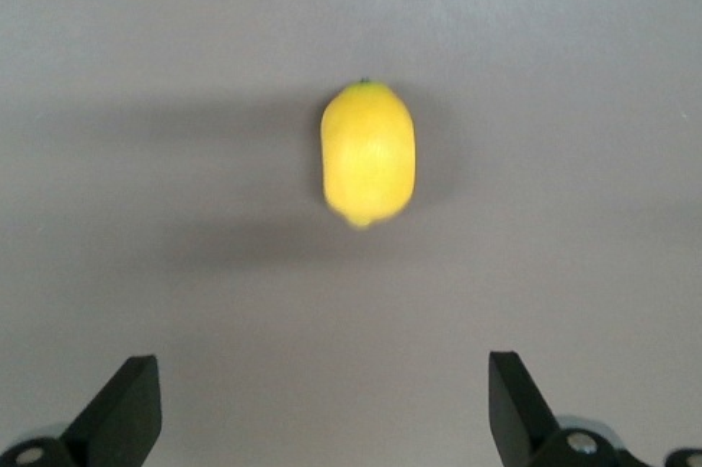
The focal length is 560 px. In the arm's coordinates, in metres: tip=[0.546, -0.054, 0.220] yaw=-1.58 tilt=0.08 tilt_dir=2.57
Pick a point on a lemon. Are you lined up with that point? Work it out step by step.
Lemon: pixel (368, 131)
Spot straight below the gripper: (352, 208)
Gap right in the image ~ 0.010 m
Gap up in the image ~ 0.045 m
Image right, in the arm's axes = (cos(yaw), sin(yaw)) = (cos(-1.58), sin(-1.58)) = (-0.009, -1.000)
Image up, in the arm's axes = (-sin(yaw), cos(yaw)) = (1.000, -0.009)
Move = gap right * image right + gap up * image up = 0.010 * (-0.009, -1.000) + 0.045 * (1.000, -0.009) = (0.045, -0.010) m
Target = tip + move = (0.546, -0.054) + (0.045, -0.010) = (0.591, -0.064) m
Length of the move = sqrt(0.045**2 + (-0.010)**2) = 0.046 m
Lined up (within 0.02 m)? 0.046 >= 0.02, so no
